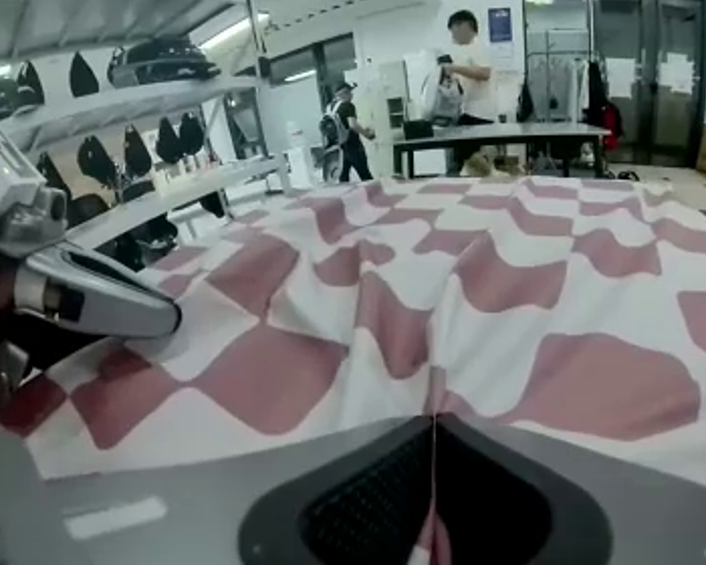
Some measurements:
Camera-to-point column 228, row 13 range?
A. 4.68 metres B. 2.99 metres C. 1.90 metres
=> B.
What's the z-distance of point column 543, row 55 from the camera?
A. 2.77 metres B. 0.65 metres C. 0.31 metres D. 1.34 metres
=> A.
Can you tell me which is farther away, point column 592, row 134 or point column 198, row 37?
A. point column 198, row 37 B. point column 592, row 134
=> A.
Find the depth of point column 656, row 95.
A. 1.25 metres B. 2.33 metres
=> B.
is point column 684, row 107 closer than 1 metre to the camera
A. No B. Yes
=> A.
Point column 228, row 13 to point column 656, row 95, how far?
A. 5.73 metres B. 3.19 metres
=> A.
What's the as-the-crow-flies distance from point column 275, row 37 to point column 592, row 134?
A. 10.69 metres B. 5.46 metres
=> B.
